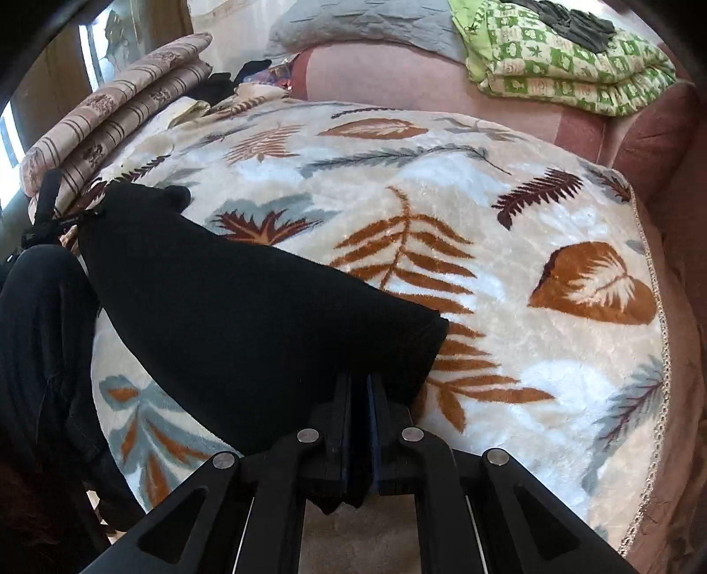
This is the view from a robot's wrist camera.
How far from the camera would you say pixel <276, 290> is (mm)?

Around 153 mm.

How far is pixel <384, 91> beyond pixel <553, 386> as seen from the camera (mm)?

Around 341 mm.

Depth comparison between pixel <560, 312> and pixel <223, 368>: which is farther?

Pixel <560, 312>.

